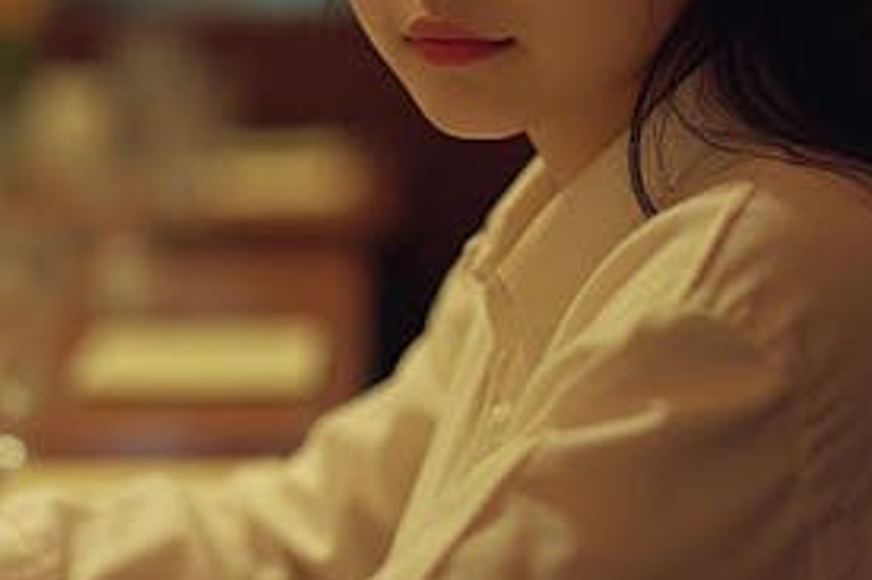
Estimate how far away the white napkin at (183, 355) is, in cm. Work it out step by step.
Edges: (71, 360), (331, 360)
Physical span ≈ 21.7 cm
Span in pixels = 331 - 71 = 260 px
Focal length ≈ 2800 px
Depth = focal length × physical span / span in pixels = 2800 × 21.7 / 260 = 233.7 cm
